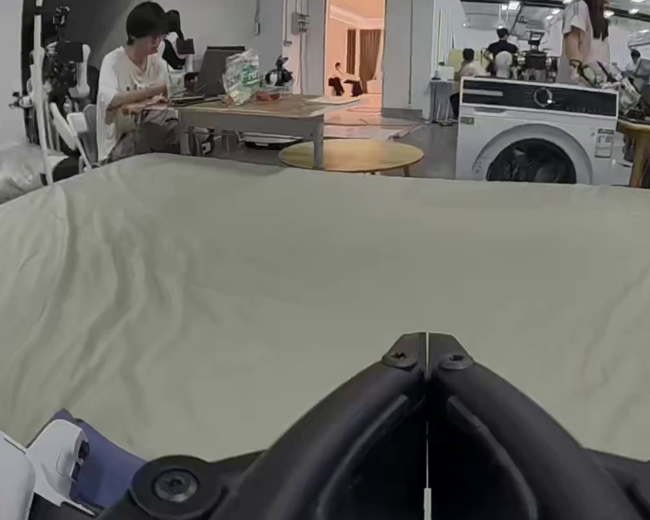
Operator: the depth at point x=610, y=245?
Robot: I'd say 50.5 centimeters.
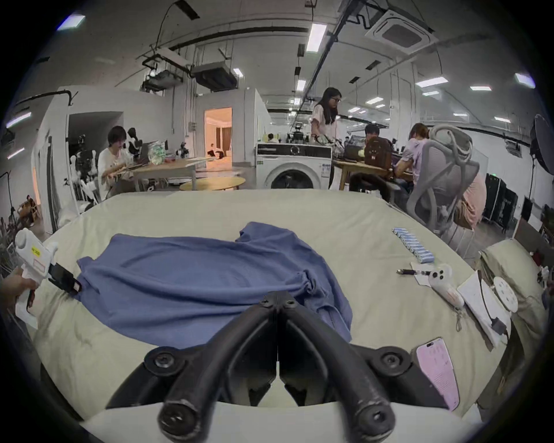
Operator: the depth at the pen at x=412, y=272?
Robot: I'd say 30.2 centimeters.
